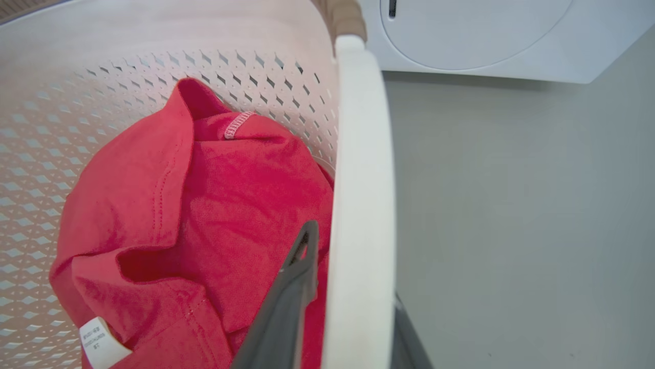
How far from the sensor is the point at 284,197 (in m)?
0.144

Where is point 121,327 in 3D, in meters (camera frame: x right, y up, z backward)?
(-0.108, -0.074, -0.126)

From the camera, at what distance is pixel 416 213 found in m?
0.179

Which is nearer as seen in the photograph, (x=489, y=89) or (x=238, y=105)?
(x=238, y=105)

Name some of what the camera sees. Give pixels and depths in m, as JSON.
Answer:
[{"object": "washing machine", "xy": [486, 36], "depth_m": 0.153}]

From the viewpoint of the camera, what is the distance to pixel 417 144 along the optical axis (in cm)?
19.1

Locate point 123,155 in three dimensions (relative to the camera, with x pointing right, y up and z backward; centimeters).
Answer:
(-12.5, 1.9, -14.9)

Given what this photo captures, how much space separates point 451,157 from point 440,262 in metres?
0.076

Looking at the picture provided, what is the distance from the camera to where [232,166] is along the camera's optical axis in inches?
5.62

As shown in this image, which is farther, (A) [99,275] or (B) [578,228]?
(B) [578,228]

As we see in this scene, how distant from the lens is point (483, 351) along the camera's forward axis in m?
0.148

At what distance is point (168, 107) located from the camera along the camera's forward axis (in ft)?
0.486

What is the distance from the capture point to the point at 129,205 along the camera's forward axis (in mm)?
135

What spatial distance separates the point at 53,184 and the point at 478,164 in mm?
306

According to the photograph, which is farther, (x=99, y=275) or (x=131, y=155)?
(x=131, y=155)

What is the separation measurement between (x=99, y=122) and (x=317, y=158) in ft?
0.522

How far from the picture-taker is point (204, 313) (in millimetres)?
130

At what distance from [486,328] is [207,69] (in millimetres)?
222
